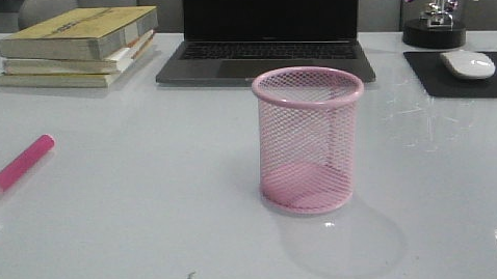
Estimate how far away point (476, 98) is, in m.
0.646
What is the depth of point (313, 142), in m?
0.389
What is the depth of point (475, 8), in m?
1.065
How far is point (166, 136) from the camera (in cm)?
54.9
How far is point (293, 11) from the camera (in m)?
0.876
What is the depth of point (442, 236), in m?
0.387
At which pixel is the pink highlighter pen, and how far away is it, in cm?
(19, 166), 46.1 cm
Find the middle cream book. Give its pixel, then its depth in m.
(114, 61), 0.696 m
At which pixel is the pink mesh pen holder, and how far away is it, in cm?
(308, 114), 37.9 cm
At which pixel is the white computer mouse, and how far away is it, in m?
(469, 64), 0.692 m
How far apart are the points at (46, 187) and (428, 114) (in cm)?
41.2
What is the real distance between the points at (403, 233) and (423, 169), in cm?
10.8
